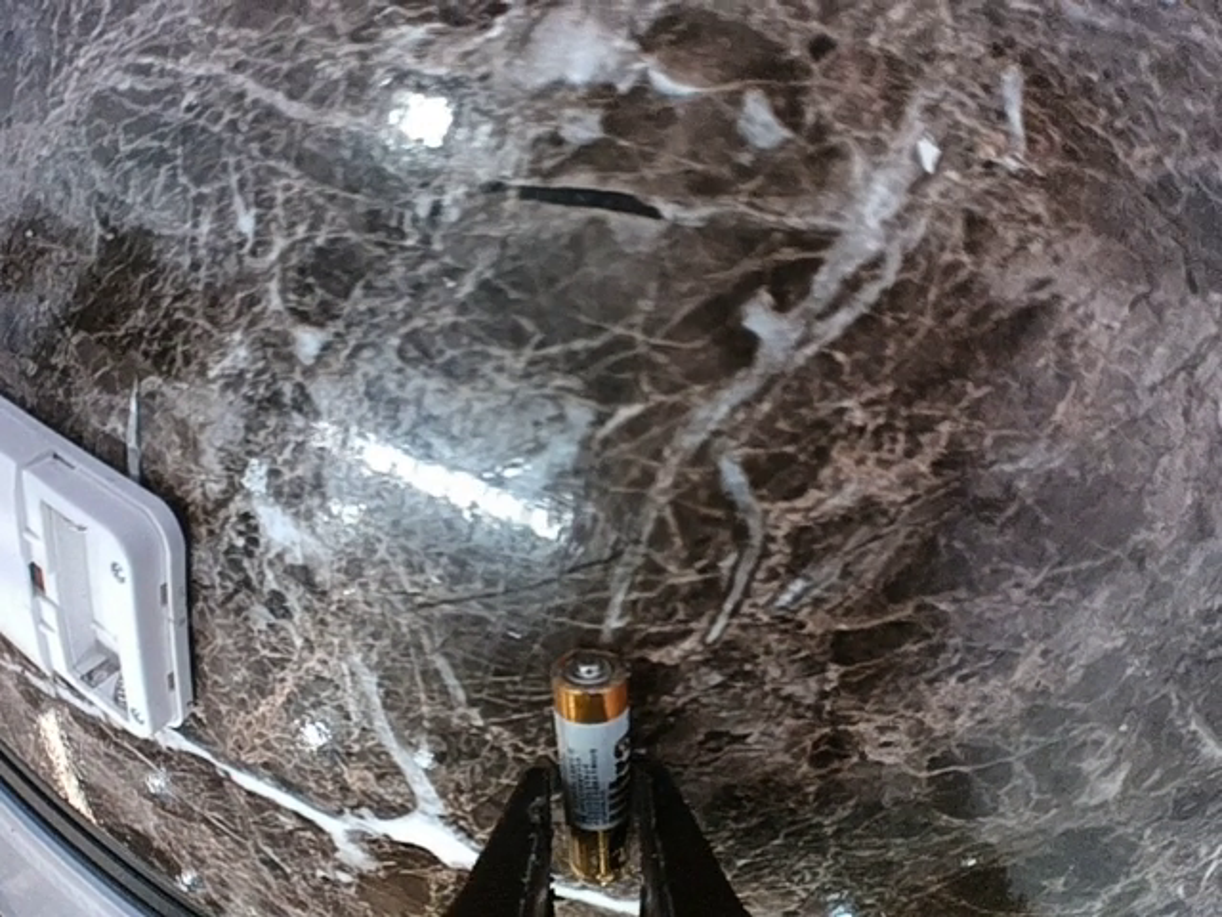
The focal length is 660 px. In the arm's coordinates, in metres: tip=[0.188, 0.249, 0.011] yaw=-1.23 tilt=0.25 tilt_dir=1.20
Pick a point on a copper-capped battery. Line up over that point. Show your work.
Copper-capped battery: at (587, 677)
Where the gripper would land: (599, 779)
Error right in the image ≈ 0.000 m
Error up in the image ≈ 0.027 m
Image right, in the arm's axes = (cos(yaw), sin(yaw)) = (cos(-1.23), sin(-1.23)) = (0.334, -0.942)
Image up, in the arm's axes = (-sin(yaw), cos(yaw)) = (0.942, 0.334)
Move = error right · image right + error up · image up = 0.000 · (0.334, -0.942) + 0.027 · (0.942, 0.334) = (0.025, 0.009) m
New position = tip + move = (0.188, 0.249) + (0.025, 0.009) = (0.213, 0.258) m
Distance to move = √(0.025² + 0.009²) = 0.027 m
Lined up to begin with (within 0.02 m)? 0.027 ≥ 0.02, so no
